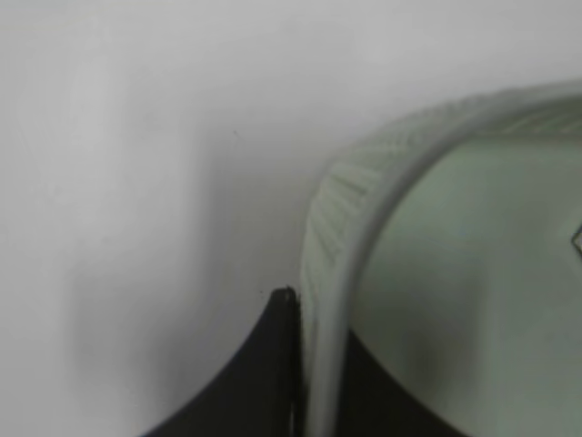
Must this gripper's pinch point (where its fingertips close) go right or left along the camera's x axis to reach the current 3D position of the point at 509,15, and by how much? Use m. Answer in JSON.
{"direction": "right", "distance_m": 0.083}

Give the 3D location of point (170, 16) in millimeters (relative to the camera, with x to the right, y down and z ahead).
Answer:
(-40, -62, 150)

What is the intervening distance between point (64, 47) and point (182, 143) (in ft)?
0.15

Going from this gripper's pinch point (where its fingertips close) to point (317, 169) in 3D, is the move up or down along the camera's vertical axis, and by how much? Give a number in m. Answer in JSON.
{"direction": "up", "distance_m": 0.045}

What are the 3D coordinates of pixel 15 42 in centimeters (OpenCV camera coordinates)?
(-8.6, -5.1, 14.1)

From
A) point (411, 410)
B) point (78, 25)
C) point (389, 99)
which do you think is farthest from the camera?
point (389, 99)

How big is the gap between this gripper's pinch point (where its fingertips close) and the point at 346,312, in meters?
0.06

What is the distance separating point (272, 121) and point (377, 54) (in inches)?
1.87

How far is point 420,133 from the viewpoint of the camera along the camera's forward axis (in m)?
0.17

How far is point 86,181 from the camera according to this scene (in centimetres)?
15.3

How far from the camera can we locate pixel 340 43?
0.17 metres

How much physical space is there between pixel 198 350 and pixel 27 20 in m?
0.13

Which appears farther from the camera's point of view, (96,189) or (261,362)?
(96,189)

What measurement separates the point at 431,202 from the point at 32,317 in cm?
14.8

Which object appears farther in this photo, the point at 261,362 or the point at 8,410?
the point at 8,410

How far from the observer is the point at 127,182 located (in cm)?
15.6

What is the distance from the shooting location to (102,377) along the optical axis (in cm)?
16.6

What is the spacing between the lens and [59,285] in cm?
15.7

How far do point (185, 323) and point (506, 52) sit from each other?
0.16 m

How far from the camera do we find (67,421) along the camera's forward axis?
166mm

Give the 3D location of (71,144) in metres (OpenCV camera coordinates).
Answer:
(-0.073, -0.020, 0.150)

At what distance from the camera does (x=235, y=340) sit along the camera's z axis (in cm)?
17.5

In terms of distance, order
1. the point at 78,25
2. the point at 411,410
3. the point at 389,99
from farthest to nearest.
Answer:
the point at 389,99, the point at 78,25, the point at 411,410

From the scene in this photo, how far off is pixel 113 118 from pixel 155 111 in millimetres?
14

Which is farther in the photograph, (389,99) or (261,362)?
(389,99)

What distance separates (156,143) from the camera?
156 millimetres

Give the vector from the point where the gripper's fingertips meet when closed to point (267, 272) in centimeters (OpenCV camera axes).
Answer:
(-1.1, -0.5, 5.3)
